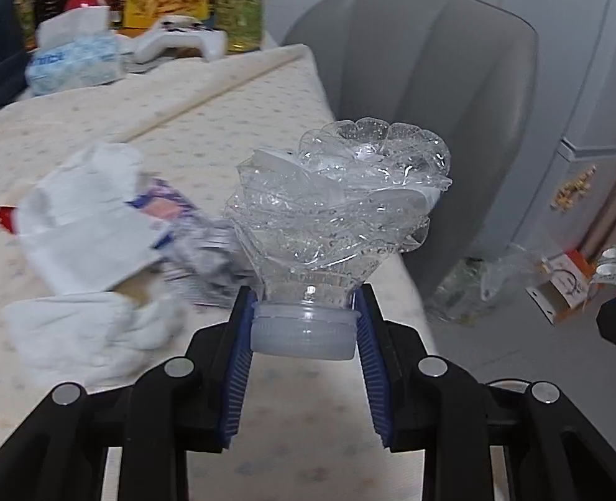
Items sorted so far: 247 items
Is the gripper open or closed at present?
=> Partly open, gripping an object
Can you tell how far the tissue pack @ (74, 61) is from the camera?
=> Roughly 38.8 cm.
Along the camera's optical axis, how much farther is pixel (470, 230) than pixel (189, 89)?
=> Roughly 9.4 cm.
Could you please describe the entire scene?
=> A black gripper with blue pads holds a crumpled, clear plastic item by its whitish cap above a table with a pale, patterned covering. Crumpled white tissues and wrappers lie on the left of the table, with various packages and bottles at its far end. A grey chair stands beside the table, and clear plastic and a small box lie on the floor to the right.
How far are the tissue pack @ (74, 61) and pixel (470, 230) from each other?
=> Roughly 59.3 cm.
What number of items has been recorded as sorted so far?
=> 247 items
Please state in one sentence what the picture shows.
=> The picture shows a two-fingered gripper holding a crushed transparent plastic item over a cluttered, cloth-covered table.
